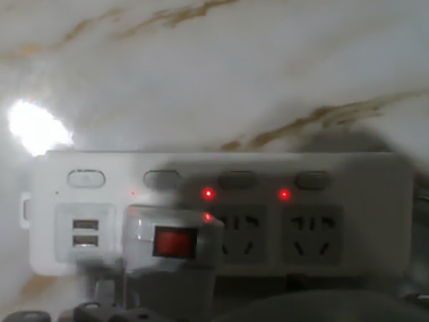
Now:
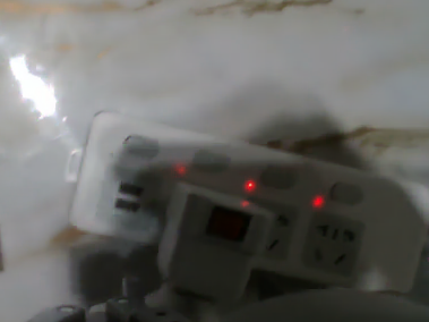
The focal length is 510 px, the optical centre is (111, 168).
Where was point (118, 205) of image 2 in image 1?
[76, 243]
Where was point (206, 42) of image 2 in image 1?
[135, 59]
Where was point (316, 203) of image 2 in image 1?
[283, 197]
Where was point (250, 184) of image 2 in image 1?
[208, 192]
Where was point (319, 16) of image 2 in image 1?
[244, 6]
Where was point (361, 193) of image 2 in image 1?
[329, 176]
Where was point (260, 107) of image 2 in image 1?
[207, 111]
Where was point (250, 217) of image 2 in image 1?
[196, 230]
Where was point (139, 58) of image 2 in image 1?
[71, 90]
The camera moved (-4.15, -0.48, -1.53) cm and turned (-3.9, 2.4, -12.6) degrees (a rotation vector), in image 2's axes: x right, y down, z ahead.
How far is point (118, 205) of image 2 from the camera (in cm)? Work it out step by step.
Same point in image 1: (76, 243)
Lens distortion: small
With the camera's turn undone = (76, 243) rotated by (3.9, -2.4, 12.6) degrees = (43, 197)
Parallax in x = 43 - 118 = -75 px
Pixels from centre = 43 - 111 = -68 px
Depth = (focal length · move right - pixels from centre · move ahead) / parallax = (510 · (-4.15) - (-68) · (-1.53)) / (-75) = (-2116.5 - 104.04) / (-75) = -2220.54 / (-75) = 29.6 cm
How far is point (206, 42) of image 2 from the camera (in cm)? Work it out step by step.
Same point in image 1: (135, 59)
Lens distortion: small
With the camera's turn undone = (135, 59) rotated by (3.9, -2.4, 12.6) degrees = (141, 28)
Parallax in x = 141 - 206 = -65 px
Pixels from centre = 141 - 111 = 30 px
Depth = (focal length · move right - pixels from centre · move ahead) / parallax = (510 · (-4.15) - 30 · (-1.53)) / (-65) = (-2116.5 - (-45.9)) / (-65) = -2070.6 / (-65) = 31.9 cm
